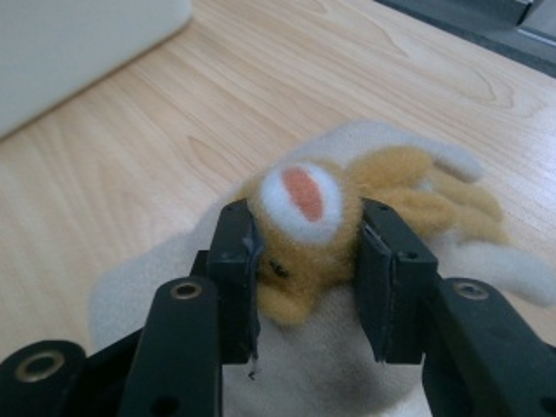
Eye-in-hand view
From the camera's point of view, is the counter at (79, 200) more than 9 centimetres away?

Yes

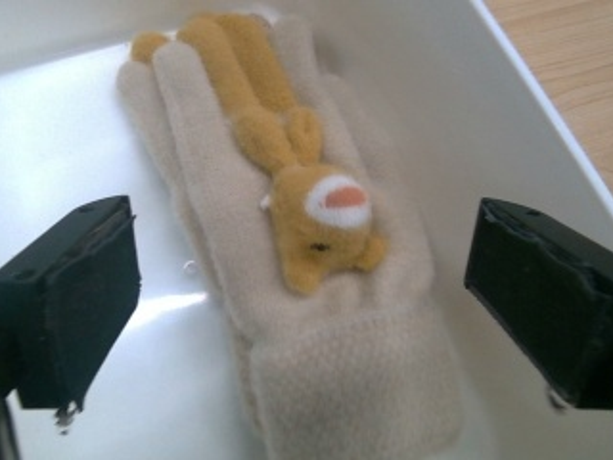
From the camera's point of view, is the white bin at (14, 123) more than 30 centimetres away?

No

